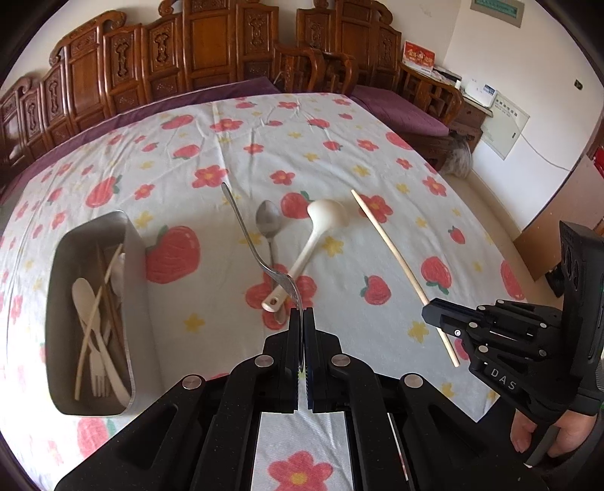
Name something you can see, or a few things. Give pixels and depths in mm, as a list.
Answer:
- metal box (132, 241): 193 mm
- table (339, 143): 401 mm
- metal fork (248, 234): 262 mm
- white ladle spoon (313, 234): 255 mm
- metal spoon (267, 223): 273 mm
- purple-cushioned bench (396, 110): 822 mm

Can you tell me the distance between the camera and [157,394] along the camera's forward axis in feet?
0.473

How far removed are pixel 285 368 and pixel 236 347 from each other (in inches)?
5.28

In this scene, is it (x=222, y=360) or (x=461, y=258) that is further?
(x=461, y=258)

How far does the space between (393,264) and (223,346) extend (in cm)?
20.7

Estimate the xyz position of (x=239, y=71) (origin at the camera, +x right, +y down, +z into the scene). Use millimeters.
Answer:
(-313, -937, 868)

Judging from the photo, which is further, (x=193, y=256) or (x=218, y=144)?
(x=218, y=144)

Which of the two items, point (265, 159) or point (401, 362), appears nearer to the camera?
point (401, 362)

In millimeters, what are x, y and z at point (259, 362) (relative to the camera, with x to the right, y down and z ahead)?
(-15, 38, 78)

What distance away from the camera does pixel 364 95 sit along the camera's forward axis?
0.875 metres

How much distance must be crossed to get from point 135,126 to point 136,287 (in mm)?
506

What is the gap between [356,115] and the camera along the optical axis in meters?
0.502

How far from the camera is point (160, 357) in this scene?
17.6 cm

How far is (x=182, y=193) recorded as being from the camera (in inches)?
11.39

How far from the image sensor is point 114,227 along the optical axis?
20.6 centimetres

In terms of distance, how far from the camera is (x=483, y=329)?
0.401 ft

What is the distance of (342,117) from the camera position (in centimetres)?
48.2

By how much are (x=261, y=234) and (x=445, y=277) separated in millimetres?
240
